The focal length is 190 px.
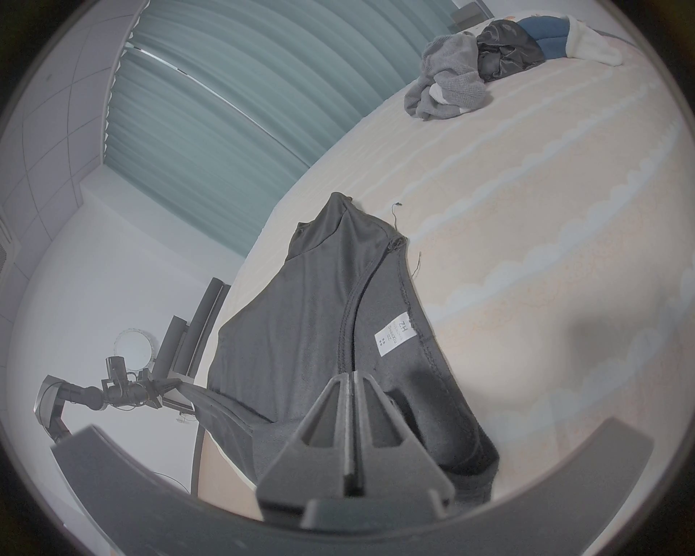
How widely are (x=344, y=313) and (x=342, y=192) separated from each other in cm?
29.9

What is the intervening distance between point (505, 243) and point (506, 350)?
0.229 ft

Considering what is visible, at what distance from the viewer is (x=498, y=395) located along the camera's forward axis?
0.068 meters

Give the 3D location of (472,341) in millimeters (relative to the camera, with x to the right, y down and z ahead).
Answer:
(72, 37, 92)

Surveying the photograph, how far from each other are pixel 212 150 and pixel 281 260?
1828mm

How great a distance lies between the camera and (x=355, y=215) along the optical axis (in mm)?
239

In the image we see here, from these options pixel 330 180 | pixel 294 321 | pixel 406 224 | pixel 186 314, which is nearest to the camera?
pixel 406 224

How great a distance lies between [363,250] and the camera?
209 millimetres

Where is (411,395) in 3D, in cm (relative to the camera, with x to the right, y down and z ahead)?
(3.9, 7.0, 9.7)

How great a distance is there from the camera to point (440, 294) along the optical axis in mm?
122

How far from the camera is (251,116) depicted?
111.9 centimetres

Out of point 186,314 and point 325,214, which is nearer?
point 325,214

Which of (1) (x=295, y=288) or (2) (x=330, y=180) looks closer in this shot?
(1) (x=295, y=288)

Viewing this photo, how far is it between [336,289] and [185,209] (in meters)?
2.686

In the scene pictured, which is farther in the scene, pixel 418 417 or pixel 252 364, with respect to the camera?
pixel 252 364

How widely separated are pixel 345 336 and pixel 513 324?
12.4 cm

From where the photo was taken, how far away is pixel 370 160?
36.0cm

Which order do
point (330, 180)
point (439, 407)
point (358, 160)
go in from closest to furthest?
point (439, 407) < point (358, 160) < point (330, 180)

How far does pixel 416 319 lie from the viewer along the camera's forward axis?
124 mm

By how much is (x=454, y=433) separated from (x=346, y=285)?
153 mm

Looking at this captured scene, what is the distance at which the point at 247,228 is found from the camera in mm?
2083

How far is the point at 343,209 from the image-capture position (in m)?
0.277

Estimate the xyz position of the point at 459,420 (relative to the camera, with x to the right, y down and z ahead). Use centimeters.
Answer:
(5.4, 6.9, 6.8)
